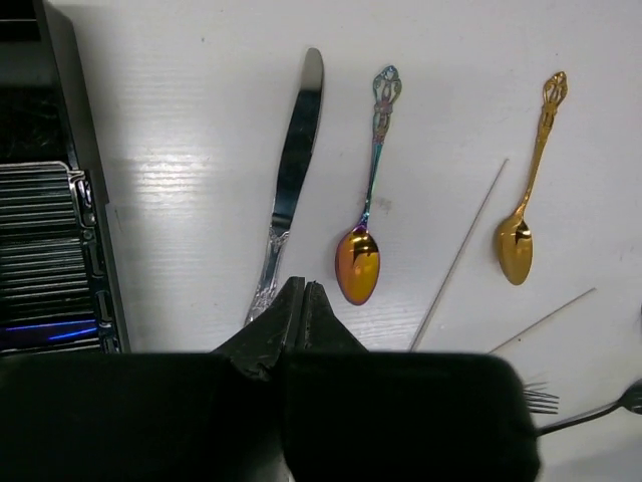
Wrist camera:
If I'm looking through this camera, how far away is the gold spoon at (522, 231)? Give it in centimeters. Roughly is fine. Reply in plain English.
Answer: In camera coordinates, the gold spoon at (522, 231) has a depth of 31 centimeters.
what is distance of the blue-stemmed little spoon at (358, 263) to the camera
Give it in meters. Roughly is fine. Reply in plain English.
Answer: Along the camera's viewing axis, the blue-stemmed little spoon at (358, 263) is 0.27 meters out.
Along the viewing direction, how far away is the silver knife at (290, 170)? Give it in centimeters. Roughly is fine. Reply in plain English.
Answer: Along the camera's viewing axis, the silver knife at (290, 170) is 27 centimeters out.
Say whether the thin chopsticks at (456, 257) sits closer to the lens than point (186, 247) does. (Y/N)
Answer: N.
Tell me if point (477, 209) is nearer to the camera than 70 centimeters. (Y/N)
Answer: Y.
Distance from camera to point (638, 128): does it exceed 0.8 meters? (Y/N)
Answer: N.
